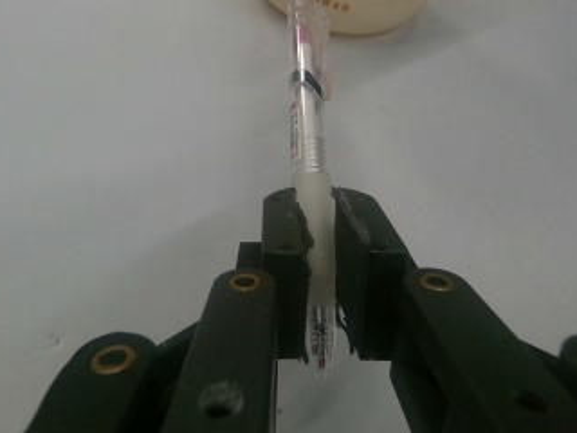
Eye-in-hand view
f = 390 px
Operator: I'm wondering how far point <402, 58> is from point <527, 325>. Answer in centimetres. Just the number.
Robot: 14.5
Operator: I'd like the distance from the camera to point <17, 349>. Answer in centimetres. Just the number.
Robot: 10.8
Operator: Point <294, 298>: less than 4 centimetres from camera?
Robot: no
